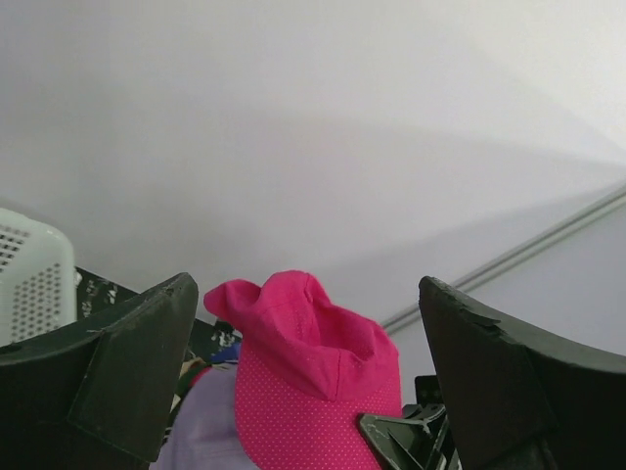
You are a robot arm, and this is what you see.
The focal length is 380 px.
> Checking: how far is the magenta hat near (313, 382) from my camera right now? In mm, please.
326
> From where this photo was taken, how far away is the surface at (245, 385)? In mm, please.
341
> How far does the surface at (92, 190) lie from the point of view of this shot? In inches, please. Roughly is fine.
22
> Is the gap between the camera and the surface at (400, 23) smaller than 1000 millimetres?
Yep.
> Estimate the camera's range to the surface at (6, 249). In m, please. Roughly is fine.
0.51
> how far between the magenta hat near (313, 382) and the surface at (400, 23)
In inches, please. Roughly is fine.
17
